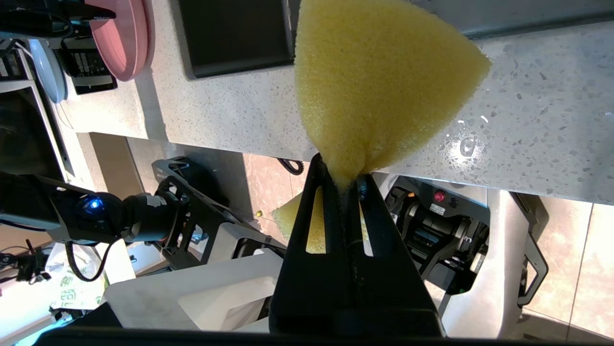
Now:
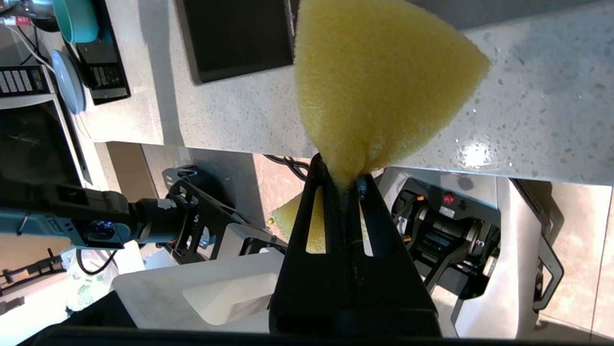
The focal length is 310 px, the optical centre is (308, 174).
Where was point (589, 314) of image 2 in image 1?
[568, 308]
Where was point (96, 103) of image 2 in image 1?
[78, 92]
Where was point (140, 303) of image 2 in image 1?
[135, 315]
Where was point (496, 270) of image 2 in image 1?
[484, 267]
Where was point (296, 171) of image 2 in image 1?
[286, 164]
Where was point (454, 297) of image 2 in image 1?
[441, 291]
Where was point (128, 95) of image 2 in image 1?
[115, 86]
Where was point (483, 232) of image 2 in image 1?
[471, 229]
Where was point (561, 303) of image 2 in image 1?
[542, 297]
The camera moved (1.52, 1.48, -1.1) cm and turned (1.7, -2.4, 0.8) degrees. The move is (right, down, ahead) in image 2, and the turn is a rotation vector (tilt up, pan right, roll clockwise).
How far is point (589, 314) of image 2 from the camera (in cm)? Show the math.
In image 1: (568, 308)
Lens distortion: small
Corrected for the turn = (568, 308) rotated by (-1.7, 2.4, -0.8) degrees = (597, 320)
Disparity in x = 597 - 589 = 8 px, too small to triangulate
Depth ~ 91.8 cm
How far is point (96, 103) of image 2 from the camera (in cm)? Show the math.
In image 1: (78, 92)
Lens distortion: small
Corrected for the turn = (78, 92) rotated by (-1.7, 2.4, -0.8) degrees = (98, 107)
Disparity in y = 107 - 103 = 4 px, too small to triangulate
Depth ~ 86.0 cm
